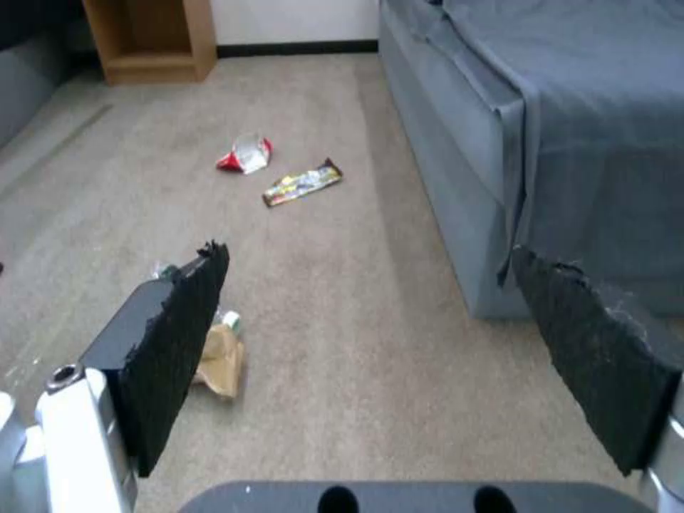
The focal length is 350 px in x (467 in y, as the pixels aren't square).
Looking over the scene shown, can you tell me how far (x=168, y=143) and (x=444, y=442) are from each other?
1042mm

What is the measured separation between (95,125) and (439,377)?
130.4cm

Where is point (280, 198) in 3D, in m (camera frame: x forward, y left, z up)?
(0.862, 0.154, 0.110)

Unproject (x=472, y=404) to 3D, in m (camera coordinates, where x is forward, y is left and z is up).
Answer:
(0.497, -0.187, -0.159)

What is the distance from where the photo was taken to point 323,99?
1.34 meters

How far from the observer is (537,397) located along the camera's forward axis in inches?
19.75

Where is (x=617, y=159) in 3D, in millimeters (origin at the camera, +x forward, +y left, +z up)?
(404, -324, 87)

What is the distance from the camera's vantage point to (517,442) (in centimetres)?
45.9

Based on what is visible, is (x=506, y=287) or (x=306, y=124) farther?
(x=306, y=124)

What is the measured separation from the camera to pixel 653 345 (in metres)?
0.07

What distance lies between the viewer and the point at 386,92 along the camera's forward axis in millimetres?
1380

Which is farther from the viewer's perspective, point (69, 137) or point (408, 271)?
point (69, 137)

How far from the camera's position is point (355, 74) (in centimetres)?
154.3

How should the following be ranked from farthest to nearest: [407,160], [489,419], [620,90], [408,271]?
[407,160], [408,271], [489,419], [620,90]

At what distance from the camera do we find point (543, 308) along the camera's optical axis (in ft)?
0.34

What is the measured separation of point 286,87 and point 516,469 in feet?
4.33

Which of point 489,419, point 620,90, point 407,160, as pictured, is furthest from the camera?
point 407,160

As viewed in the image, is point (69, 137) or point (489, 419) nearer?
point (489, 419)

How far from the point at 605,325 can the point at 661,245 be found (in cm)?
52.4

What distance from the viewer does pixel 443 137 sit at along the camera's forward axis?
0.68m

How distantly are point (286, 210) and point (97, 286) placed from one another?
0.40m

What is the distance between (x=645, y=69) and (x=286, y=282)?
584 millimetres

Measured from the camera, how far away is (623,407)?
7.8 cm
